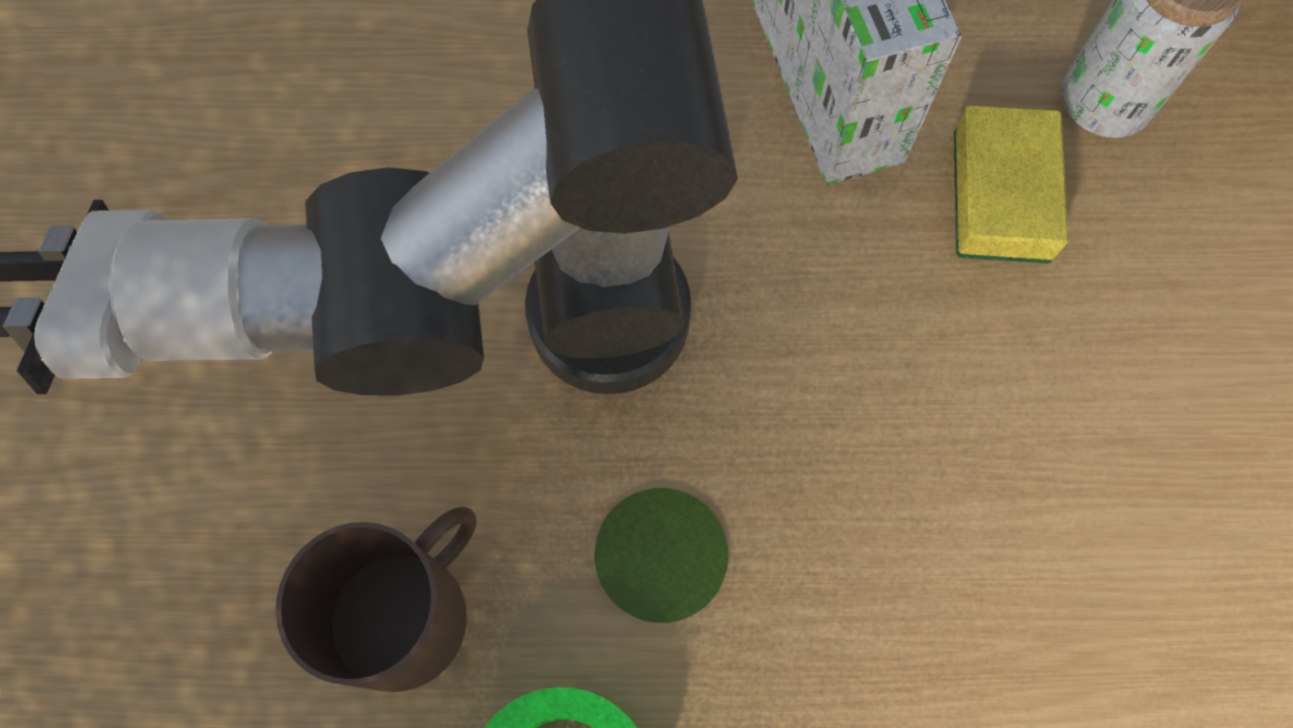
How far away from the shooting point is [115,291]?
1.812ft

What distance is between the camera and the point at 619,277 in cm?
62.8

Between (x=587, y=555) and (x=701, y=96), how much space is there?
0.350 meters

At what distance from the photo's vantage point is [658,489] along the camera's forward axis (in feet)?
2.414

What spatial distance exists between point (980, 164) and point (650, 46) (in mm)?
380

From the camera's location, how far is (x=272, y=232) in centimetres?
56.7

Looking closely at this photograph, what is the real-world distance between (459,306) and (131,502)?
333 mm

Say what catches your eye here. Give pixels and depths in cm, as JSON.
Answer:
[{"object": "mug", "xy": [375, 604], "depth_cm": 71.2}]

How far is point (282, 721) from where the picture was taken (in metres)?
0.693

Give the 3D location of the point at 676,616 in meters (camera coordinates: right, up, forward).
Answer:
(0.019, -0.163, 0.709)

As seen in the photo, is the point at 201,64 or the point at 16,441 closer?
the point at 16,441

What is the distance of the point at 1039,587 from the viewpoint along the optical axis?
2.359ft

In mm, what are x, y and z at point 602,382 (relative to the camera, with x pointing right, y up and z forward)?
(-29, -13, 733)

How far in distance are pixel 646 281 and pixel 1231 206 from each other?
1.515 ft

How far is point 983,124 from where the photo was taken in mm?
787

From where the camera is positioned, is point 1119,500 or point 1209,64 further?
point 1209,64

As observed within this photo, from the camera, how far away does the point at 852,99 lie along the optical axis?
0.703 metres

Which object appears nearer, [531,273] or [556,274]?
[556,274]
